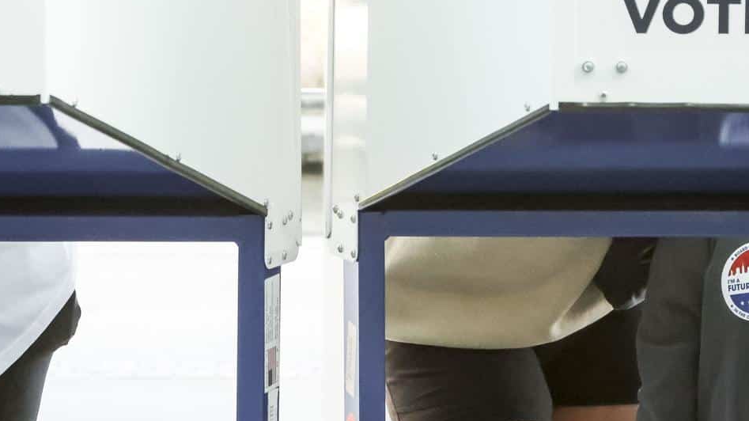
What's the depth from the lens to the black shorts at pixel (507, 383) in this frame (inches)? It's roughly 81.3 inches from the lens.
